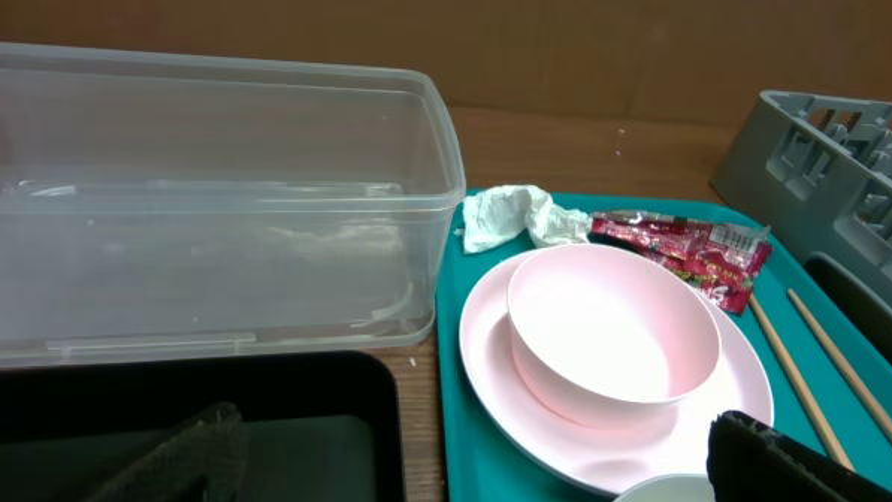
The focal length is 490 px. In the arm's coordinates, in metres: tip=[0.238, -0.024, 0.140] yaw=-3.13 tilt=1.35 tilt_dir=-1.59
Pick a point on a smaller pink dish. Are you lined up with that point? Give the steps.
Smaller pink dish: pixel (616, 336)
Where the gripper would land, going straight down: below the picture
Offset right in the picture ≈ 0.110 m
Offset up in the picture ≈ 0.162 m
Picture right, in the arm's axes = (cos(yaw), sin(yaw)) = (cos(-3.13), sin(-3.13)) = (-1.000, -0.012)
Picture up, in the arm's axes = (-sin(yaw), cos(yaw)) = (0.012, -1.000)
Move = offset right * picture right + offset up * picture up = 0.110 * (-1.000, -0.012) + 0.162 * (0.012, -1.000) = (-0.108, -0.163) m
Goal = tip + move = (0.238, -0.024) + (-0.108, -0.163) = (0.130, -0.187) m
Distance to move = sqrt((-0.108)^2 + (-0.163)^2) = 0.196 m
Lined up (within 0.02 m)? 0.196 >= 0.02, so no
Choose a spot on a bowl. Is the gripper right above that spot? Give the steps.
Bowl: pixel (668, 501)
Where the gripper would land, going straight down: below the picture
Offset right in the picture ≈ 0.096 m
Offset up in the picture ≈ 0.041 m
Picture right, in the arm's axes = (cos(yaw), sin(yaw)) = (cos(-3.13), sin(-3.13)) = (-1.000, -0.012)
Picture up, in the arm's axes = (-sin(yaw), cos(yaw)) = (0.012, -1.000)
Move = offset right * picture right + offset up * picture up = 0.096 * (-1.000, -0.012) + 0.041 * (0.012, -1.000) = (-0.096, -0.042) m
Goal = tip + move = (0.238, -0.024) + (-0.096, -0.042) = (0.142, -0.066) m
Distance to move = sqrt((-0.096)^2 + (-0.042)^2) = 0.105 m
Lined up (within 0.02 m)? 0.105 >= 0.02, so no
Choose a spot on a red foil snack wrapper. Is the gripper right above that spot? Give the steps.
Red foil snack wrapper: pixel (714, 254)
Where the gripper would land, going straight down: below the picture
Offset right in the picture ≈ 0.195 m
Offset up in the picture ≈ 0.232 m
Picture right, in the arm's axes = (cos(yaw), sin(yaw)) = (cos(-3.13), sin(-3.13)) = (-1.000, -0.012)
Picture up, in the arm's axes = (-sin(yaw), cos(yaw)) = (0.012, -1.000)
Move = offset right * picture right + offset up * picture up = 0.195 * (-1.000, -0.012) + 0.232 * (0.012, -1.000) = (-0.192, -0.234) m
Goal = tip + move = (0.238, -0.024) + (-0.192, -0.234) = (0.046, -0.258) m
Distance to move = sqrt((-0.192)^2 + (-0.234)^2) = 0.303 m
Lined up (within 0.02 m)? 0.303 >= 0.02, so no
